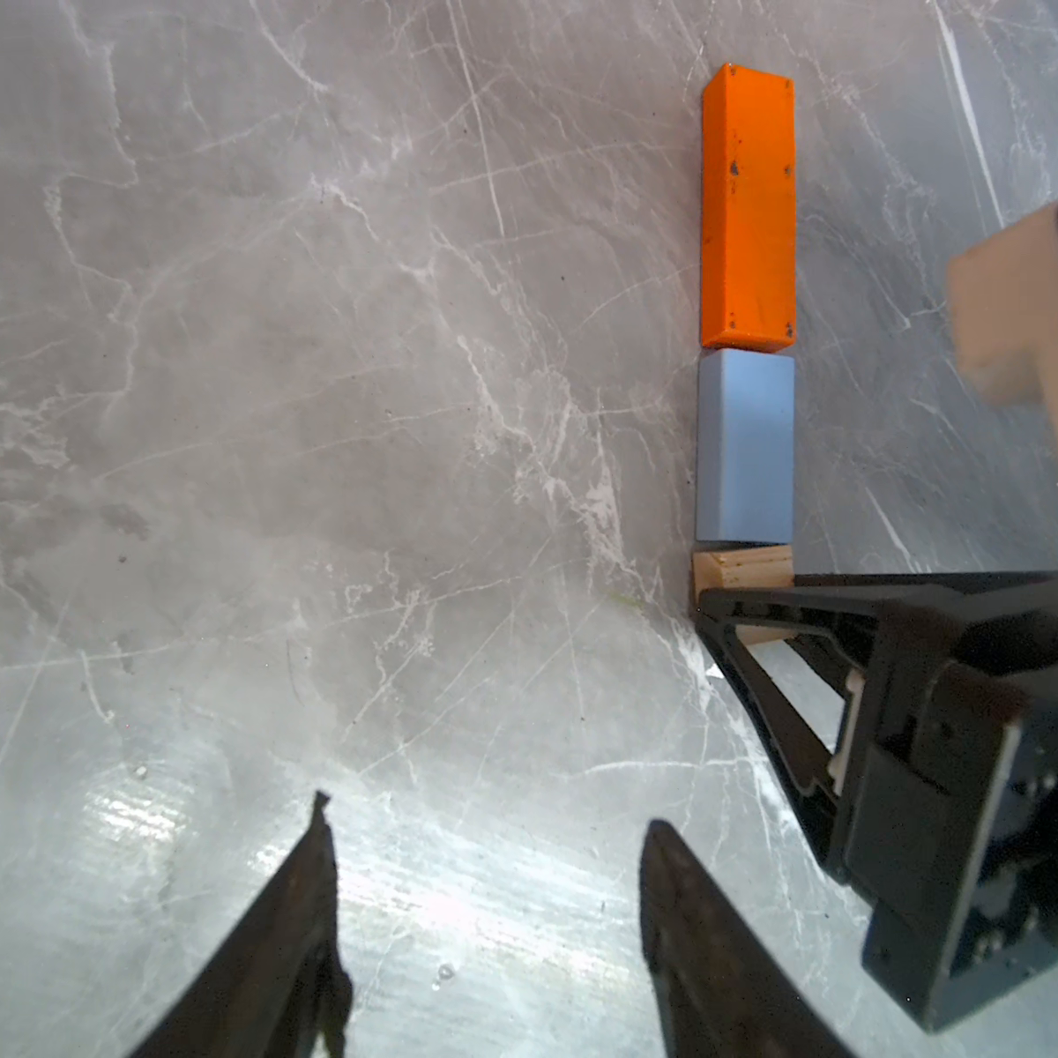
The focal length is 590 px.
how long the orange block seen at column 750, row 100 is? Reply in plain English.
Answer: 9.1 centimetres.
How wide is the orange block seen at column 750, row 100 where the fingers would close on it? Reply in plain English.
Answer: I'd say 3.2 centimetres.
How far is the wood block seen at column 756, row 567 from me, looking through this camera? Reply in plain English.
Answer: The wood block seen at column 756, row 567 sits about 19.6 centimetres away.
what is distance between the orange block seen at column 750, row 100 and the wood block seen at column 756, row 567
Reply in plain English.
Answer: Estimated: 14.9 centimetres.
